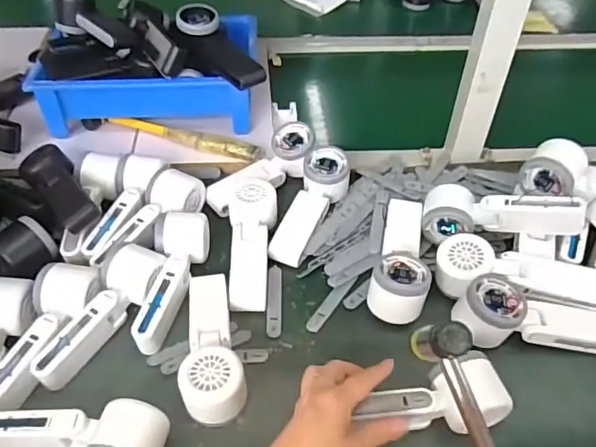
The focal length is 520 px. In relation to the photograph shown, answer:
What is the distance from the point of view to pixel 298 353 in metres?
0.52

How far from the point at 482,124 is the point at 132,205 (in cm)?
45.3

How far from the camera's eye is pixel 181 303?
0.55 metres

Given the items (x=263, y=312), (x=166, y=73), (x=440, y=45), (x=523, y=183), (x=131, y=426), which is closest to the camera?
(x=131, y=426)

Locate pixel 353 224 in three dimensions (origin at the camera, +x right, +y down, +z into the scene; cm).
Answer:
(6.7, 0.2, 62.7)

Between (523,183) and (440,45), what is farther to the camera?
(440,45)

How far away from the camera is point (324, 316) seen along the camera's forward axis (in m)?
0.55

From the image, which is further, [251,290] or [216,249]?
[216,249]

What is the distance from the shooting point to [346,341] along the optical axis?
53.0cm

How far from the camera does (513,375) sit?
1.592 ft

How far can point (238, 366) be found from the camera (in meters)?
0.46

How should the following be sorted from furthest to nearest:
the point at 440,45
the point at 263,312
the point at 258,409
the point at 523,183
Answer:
the point at 440,45 → the point at 523,183 → the point at 263,312 → the point at 258,409

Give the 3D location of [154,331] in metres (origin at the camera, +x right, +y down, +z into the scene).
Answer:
(-0.142, 0.107, 0.504)

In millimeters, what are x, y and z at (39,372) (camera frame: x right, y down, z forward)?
(-240, 139, 469)

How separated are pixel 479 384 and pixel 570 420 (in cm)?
9.9

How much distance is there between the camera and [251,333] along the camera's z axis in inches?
21.14

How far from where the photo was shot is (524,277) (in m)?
0.54

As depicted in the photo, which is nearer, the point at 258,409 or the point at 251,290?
the point at 258,409

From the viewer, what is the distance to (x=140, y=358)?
51.8cm

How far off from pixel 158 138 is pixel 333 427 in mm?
498

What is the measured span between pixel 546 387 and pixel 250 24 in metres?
0.66

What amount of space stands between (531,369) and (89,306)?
0.44 metres

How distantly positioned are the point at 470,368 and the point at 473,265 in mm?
121
